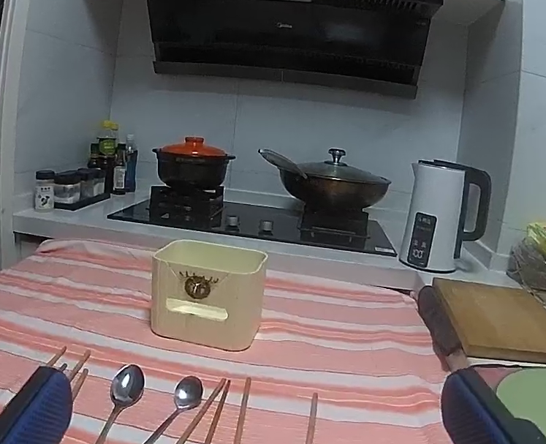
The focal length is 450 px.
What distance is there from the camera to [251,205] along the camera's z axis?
1.500 meters

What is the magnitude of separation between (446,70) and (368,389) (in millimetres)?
1243

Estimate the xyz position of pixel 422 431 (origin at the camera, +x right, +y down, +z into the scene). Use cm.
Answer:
(18.4, 25.3, 48.5)

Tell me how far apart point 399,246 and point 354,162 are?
0.457 meters

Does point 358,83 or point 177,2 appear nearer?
point 177,2

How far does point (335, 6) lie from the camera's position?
1249 mm

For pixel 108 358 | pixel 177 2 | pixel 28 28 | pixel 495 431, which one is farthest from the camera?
pixel 177 2

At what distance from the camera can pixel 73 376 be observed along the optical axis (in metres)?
0.515

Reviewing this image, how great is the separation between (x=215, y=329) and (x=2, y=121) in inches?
31.07

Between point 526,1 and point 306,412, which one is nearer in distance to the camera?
point 306,412

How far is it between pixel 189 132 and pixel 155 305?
101.5 centimetres

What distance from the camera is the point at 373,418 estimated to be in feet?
1.683

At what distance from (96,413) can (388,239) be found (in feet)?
3.095

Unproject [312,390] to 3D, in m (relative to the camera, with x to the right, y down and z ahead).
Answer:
(0.053, 0.222, 0.563)

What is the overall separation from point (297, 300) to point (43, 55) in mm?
959

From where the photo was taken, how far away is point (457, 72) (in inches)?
56.33

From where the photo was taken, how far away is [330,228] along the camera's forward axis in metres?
1.243

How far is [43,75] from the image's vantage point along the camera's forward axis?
111.2 cm

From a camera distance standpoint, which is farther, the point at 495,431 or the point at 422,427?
the point at 422,427

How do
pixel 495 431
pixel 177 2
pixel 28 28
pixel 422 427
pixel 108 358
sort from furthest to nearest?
pixel 177 2 → pixel 28 28 → pixel 108 358 → pixel 422 427 → pixel 495 431

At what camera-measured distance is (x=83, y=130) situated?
4.599ft

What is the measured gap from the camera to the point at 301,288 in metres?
0.941

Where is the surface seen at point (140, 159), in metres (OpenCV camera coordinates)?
(-0.490, -0.233, 1.611)
